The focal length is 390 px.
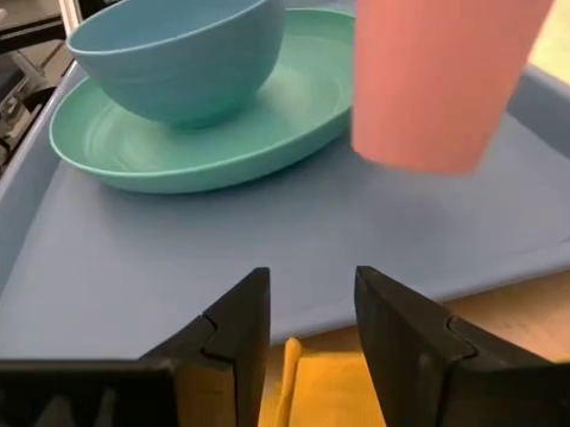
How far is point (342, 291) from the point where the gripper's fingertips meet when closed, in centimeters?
6.9

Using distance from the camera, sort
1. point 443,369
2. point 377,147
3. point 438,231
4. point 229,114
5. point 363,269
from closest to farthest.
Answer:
point 443,369, point 363,269, point 377,147, point 438,231, point 229,114

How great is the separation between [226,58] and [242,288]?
6.71 inches

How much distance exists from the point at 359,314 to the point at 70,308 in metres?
0.162

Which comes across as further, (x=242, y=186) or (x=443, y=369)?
(x=242, y=186)

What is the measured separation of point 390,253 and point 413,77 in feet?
0.274

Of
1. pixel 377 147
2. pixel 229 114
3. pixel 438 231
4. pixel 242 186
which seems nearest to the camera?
pixel 377 147

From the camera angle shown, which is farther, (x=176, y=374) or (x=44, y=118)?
(x=44, y=118)

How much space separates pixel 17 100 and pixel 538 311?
6.746 ft

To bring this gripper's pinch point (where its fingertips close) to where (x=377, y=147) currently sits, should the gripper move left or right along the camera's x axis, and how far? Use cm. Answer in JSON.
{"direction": "right", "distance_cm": 2.9}

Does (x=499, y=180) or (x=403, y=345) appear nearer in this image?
(x=403, y=345)

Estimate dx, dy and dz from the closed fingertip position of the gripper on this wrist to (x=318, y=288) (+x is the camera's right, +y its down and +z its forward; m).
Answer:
(0.008, 0.016, 0.068)

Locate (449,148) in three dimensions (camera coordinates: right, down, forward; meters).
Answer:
(0.063, -0.025, 0.148)

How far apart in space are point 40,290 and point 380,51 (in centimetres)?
20.8

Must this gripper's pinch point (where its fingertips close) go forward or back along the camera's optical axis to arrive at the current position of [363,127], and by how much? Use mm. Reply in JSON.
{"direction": "forward", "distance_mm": 46}

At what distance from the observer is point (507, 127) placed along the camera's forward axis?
0.777 ft

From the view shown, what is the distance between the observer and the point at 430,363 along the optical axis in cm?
6.5

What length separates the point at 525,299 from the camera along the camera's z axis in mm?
158

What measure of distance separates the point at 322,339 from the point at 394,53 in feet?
0.367

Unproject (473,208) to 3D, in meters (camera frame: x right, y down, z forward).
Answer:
(0.095, -0.003, 0.196)

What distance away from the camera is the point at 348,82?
278 mm

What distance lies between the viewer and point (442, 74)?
130mm

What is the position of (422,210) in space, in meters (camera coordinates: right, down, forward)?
(0.071, -0.001, 0.201)

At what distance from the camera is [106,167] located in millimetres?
255

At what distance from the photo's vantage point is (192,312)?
17.9 cm

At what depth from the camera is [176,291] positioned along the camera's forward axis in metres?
0.190

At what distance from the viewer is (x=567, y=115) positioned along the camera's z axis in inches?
8.26
